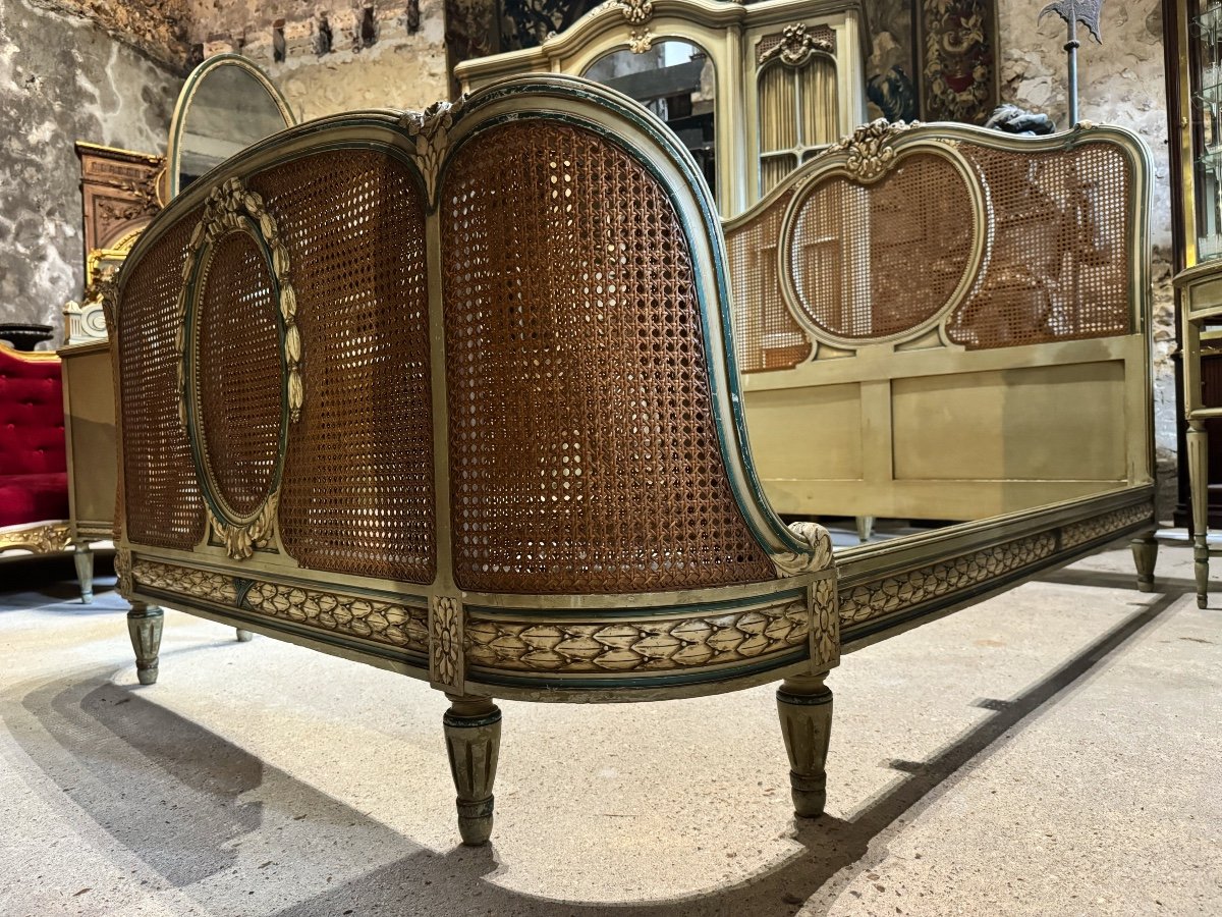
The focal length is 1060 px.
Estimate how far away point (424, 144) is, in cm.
149.0
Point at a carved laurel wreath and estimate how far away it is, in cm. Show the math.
Pixel: (204, 233)
Edge pixels: (233, 178), (248, 556)
Apparent size = sqrt((248 - 233)^2 + (556 - 178)^2) = 378 px
Physical size ≈ 66.7 cm
Distance from the camera = focal length * physical size / apparent size = 1060 * 66.7 / 378 = 187.0 cm
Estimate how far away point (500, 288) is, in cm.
143.5
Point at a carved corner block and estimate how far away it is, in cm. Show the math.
Pixel: (446, 643)
Edge pixels: (444, 595), (448, 692)
Apparent size = sqrt((448 - 444)^2 + (692 - 595)^2) = 97 px
Physical size ≈ 13.4 cm
Distance from the camera = focal length * physical size / apparent size = 1060 * 13.4 / 97 = 146.4 cm
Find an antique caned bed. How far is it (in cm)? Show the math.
Pixel: (496, 428)
Edge pixels: (122, 281), (995, 589)
Apparent size = sqrt((995 - 122)^2 + (589 - 281)^2) = 926 px
Physical size ≈ 130.1 cm
Distance from the camera = focal length * physical size / apparent size = 1060 * 130.1 / 926 = 148.9 cm
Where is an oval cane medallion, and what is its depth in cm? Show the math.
Pixel: (239, 374)
Edge pixels: (234, 230), (242, 519)
Apparent size = sqrt((242 - 234)^2 + (519 - 230)^2) = 289 px
Physical size ≈ 52.3 cm
Distance from the camera = focal length * physical size / apparent size = 1060 * 52.3 / 289 = 191.8 cm
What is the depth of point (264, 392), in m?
1.85
